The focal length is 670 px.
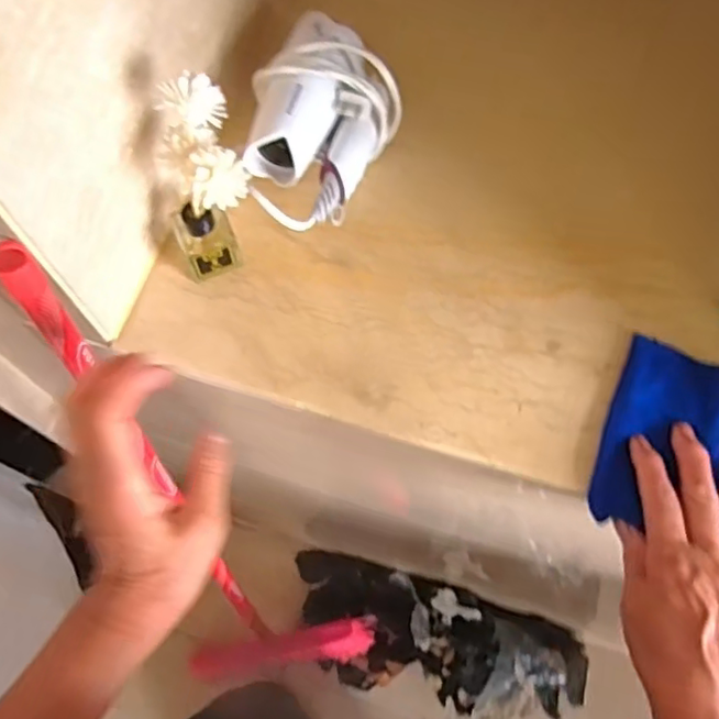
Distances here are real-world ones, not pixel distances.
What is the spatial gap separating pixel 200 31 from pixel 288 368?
0.257 m

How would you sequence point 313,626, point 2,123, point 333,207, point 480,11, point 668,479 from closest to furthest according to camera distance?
point 2,123, point 668,479, point 333,207, point 480,11, point 313,626

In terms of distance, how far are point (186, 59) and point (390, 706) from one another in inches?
40.23

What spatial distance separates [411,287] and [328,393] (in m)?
0.103

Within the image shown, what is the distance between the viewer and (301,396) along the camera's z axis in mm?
482

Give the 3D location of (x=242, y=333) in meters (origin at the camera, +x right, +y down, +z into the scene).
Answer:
(-0.089, -0.020, 0.502)

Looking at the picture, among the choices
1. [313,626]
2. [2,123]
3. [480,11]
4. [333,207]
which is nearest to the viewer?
[2,123]

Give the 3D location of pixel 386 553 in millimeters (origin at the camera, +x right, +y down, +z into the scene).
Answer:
(44, 332, 1171)

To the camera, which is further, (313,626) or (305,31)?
(313,626)

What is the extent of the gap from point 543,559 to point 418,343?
0.789 metres

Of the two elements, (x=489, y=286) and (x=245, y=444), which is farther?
(x=245, y=444)

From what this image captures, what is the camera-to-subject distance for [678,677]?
1.280 ft

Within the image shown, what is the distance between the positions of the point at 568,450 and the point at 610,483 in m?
0.033

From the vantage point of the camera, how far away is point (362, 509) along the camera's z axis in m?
1.190

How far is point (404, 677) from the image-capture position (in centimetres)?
111.8

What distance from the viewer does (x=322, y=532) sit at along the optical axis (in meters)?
1.182

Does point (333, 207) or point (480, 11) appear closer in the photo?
point (333, 207)

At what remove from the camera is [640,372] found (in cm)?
48.3

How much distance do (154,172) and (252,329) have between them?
0.447ft

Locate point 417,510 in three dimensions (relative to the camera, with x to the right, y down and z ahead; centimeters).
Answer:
(9.8, 26.2, 119.0)

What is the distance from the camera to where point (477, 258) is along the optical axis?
524 mm

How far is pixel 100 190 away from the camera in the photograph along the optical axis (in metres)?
0.419

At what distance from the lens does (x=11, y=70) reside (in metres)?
0.315
